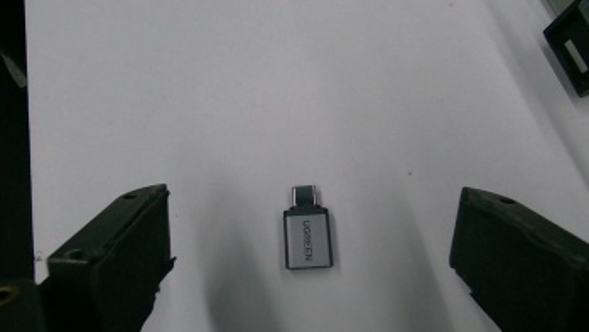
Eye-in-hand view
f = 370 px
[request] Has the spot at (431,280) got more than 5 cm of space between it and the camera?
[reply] Yes
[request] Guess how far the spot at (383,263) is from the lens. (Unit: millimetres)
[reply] Roughly 116 mm from the viewpoint.
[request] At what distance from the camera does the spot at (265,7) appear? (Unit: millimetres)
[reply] It's 153 mm away.
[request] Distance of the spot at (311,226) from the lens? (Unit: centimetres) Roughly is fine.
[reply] Roughly 11 cm from the viewpoint.
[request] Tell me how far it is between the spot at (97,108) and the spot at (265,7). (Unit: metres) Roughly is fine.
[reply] Approximately 0.08 m.
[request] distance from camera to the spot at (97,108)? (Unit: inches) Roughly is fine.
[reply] 6 in, roughly.
